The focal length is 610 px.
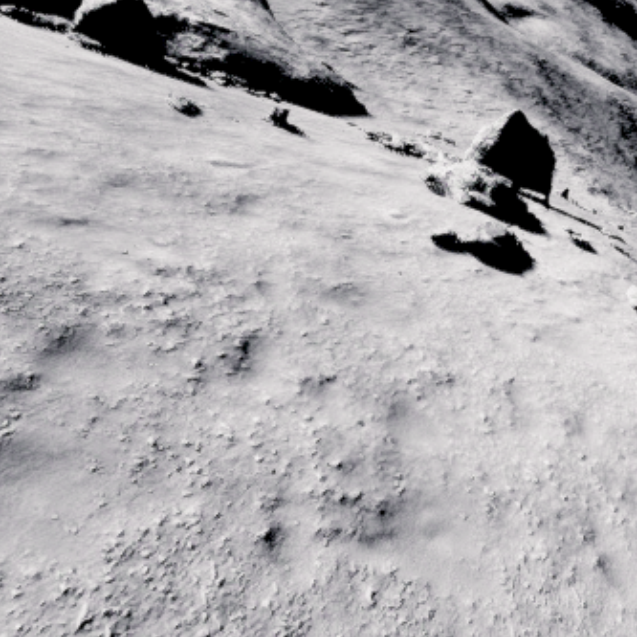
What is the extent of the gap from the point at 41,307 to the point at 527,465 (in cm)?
643

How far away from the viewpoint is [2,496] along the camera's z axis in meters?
5.50

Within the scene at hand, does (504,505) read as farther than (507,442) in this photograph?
No

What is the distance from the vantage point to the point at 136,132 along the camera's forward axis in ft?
40.0

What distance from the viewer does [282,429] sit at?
7260 millimetres

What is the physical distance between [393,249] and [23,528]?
8.32 m

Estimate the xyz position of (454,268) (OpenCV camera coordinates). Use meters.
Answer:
(2.78, -1.04, 12.13)

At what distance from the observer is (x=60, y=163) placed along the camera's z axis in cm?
997

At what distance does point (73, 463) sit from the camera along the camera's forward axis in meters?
5.97

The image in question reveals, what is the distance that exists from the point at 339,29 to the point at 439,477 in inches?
1993

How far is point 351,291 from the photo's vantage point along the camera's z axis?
1014 centimetres

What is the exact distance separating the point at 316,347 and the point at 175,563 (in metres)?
3.67

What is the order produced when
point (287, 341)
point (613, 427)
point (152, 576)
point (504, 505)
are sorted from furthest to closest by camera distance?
1. point (613, 427)
2. point (287, 341)
3. point (504, 505)
4. point (152, 576)

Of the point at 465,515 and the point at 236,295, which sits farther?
the point at 236,295

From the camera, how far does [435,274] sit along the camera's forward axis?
1171cm

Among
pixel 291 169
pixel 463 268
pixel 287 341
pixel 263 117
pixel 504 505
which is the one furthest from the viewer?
pixel 263 117

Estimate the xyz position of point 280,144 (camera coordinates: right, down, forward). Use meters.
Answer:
(-0.89, -4.38, 15.14)

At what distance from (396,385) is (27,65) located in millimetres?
10731

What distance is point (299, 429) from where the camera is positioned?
736cm

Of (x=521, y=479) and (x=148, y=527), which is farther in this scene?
(x=521, y=479)

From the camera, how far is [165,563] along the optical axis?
221 inches

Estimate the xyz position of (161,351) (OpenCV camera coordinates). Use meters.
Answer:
(-1.82, 0.36, 7.49)

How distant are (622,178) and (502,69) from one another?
66.5 feet
